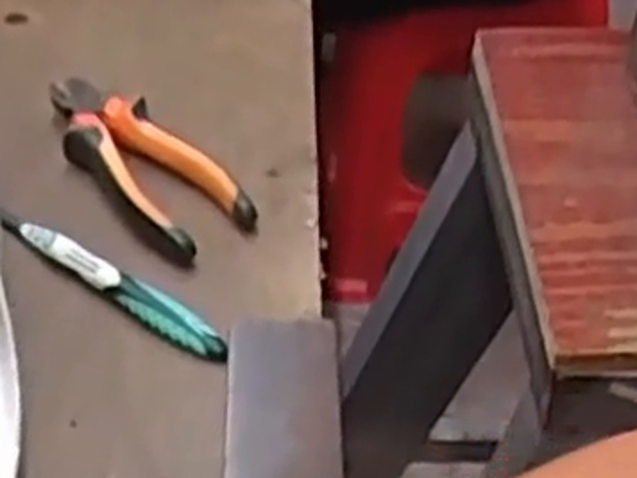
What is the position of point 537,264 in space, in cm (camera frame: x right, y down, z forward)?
(12.0, 1.3, 63.6)

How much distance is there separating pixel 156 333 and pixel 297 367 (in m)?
0.07

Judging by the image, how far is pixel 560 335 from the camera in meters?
0.60

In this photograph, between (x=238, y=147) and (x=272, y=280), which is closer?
(x=272, y=280)

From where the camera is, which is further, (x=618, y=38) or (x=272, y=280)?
(x=618, y=38)

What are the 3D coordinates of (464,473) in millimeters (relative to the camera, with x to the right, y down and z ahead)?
(148, 237, 1189)

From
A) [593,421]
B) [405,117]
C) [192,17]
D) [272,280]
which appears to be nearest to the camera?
[272,280]

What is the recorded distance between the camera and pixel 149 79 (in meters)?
0.65

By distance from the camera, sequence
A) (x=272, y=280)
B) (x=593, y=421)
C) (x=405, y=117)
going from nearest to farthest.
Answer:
(x=272, y=280)
(x=593, y=421)
(x=405, y=117)

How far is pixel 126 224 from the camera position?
0.59 meters

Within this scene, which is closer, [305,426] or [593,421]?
[305,426]

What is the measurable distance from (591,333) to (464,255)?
12.71 inches

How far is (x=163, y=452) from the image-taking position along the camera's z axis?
501mm

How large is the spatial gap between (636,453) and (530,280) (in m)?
0.23

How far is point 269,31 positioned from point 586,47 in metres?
0.22

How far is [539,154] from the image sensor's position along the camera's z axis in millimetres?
702

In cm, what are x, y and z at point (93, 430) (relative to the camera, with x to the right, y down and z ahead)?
(-9.7, 8.3, 51.1)

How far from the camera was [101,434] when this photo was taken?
510 millimetres

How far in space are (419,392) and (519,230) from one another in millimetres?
419

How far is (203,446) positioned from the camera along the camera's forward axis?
1.638 feet

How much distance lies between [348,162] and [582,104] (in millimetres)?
1105

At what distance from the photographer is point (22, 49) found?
70.2cm

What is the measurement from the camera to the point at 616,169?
69.7cm
